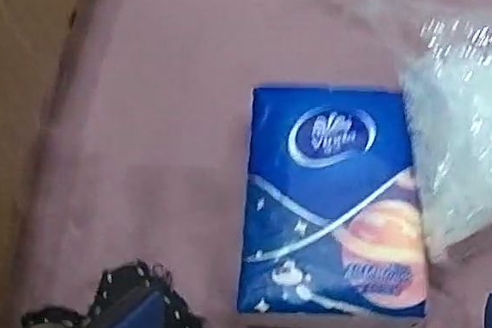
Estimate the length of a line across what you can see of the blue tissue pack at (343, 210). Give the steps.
Physical size: about 4.8 cm
Edge pixels: (244, 205), (419, 214)
Size in the image = sqrt((419 - 244)^2 + (214 - 205)^2) = 175 px
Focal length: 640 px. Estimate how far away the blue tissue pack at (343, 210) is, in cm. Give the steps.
Depth = focal length * physical size / size in the image = 640 * 4.8 / 175 = 17.6 cm
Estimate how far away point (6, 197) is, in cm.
17.1
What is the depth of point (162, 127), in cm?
20.8
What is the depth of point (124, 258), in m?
0.189
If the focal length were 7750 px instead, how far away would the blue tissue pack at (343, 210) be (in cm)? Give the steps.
Depth = focal length * physical size / size in the image = 7750 * 4.8 / 175 = 212.6 cm
